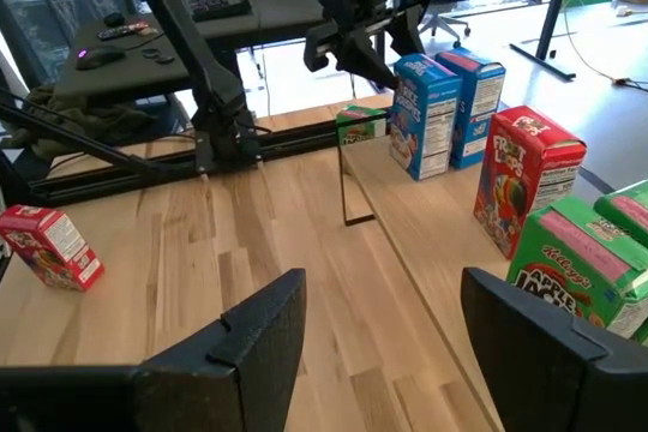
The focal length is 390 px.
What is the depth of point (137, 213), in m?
0.680
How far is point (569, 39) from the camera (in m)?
3.393
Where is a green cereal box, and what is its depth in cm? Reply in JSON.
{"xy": [580, 265], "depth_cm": 22.1}
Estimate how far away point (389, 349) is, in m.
0.468
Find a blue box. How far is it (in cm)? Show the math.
Pixel: (423, 112)
Opposite edges: (419, 179), (429, 57)
Size in pixels = √((429 - 419)² + (179 - 57)²) = 122 px
Real size ≈ 13.4 cm
Depth = focal length × real size / size in pixels = 390 × 13.4 / 122 = 42.8 cm
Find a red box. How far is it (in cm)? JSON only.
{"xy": [534, 151], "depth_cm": 30.2}
